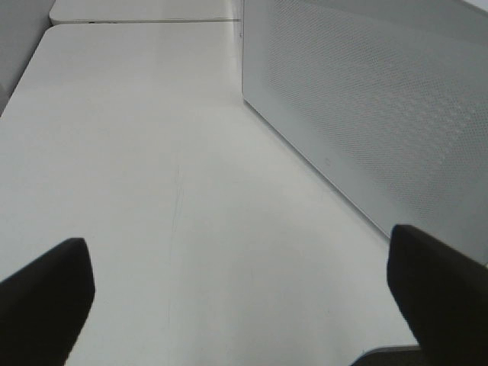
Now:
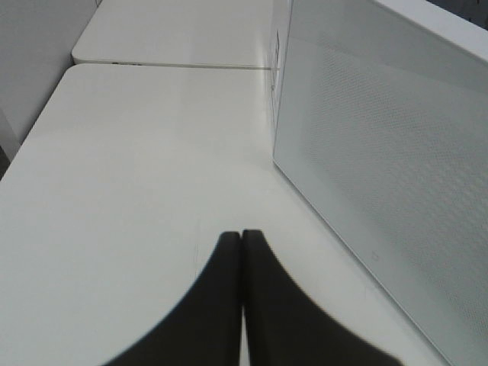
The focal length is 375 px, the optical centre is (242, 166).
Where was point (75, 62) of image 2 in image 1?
[53, 23]
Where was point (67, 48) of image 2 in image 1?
[44, 10]
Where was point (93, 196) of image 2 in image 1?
[81, 135]
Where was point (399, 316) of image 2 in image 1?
[350, 209]
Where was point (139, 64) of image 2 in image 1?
[115, 22]
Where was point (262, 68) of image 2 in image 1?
[232, 20]
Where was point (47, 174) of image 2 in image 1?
[37, 120]
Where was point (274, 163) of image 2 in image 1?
[244, 100]
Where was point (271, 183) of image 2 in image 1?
[241, 116]
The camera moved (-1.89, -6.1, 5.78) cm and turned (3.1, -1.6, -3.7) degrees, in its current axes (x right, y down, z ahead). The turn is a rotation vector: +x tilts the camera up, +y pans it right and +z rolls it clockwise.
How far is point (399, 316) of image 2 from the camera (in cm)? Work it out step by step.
Match in image 1: (350, 209)
Lens distortion: small
With the camera's turn undone = (350, 209) rotated by (-3.1, 1.6, 3.7) degrees = (359, 238)
Disparity in y = 238 - 316 = -78 px
Pixels from centre = 238 - 166 = 72 px
Depth = (focal length * move down - pixels from centre * move ahead) / disparity = (375 * (-6.1) - 72 * 5.78) / (-78) = (-2287.5 - 416.16) / (-78) = -2703.66 / (-78) = 34.7 cm
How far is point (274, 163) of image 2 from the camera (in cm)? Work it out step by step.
Match in image 1: (244, 100)
Lens distortion: small
With the camera's turn undone = (244, 100) rotated by (-3.1, 1.6, 3.7) degrees = (258, 121)
Disparity in y = 121 - 163 = -42 px
Pixels from centre = 121 - 166 = -45 px
Depth = (focal length * move down - pixels from centre * move ahead) / disparity = (375 * (-6.1) - (-45) * 5.78) / (-42) = (-2287.5 - (-260.1)) / (-42) = -2027.4 / (-42) = 48.3 cm
